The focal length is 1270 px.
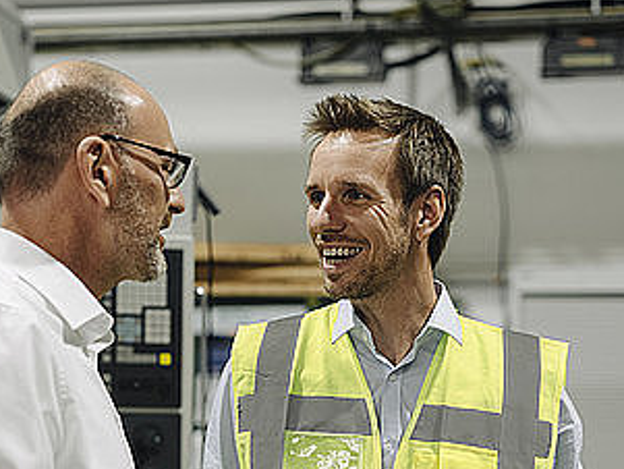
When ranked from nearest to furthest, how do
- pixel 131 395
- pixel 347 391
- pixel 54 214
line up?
1. pixel 54 214
2. pixel 347 391
3. pixel 131 395

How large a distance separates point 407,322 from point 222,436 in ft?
1.14

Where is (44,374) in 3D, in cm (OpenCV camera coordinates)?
(-28, 15, 130)

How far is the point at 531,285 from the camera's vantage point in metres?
3.39

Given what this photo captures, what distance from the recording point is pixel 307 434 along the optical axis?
1.94 meters

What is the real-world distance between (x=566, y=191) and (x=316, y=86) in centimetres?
87

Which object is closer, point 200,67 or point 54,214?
point 54,214

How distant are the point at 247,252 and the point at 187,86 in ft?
2.36

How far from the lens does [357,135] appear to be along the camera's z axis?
206 cm

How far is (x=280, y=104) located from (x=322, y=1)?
364mm

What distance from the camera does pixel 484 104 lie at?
4.02m

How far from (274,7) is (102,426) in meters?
3.11

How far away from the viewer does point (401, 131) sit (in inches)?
81.2

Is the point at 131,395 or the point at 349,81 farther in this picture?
the point at 349,81

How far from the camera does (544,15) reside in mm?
3783

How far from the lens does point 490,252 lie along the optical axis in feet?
13.5

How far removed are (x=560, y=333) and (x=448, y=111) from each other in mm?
1029

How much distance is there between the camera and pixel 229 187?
4.18 metres

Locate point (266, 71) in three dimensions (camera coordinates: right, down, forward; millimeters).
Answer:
(-153, -544, 4274)

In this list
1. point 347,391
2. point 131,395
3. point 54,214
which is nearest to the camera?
point 54,214

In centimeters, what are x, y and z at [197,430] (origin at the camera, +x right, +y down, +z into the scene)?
(-31, 53, 342)

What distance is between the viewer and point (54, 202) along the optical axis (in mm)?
1500
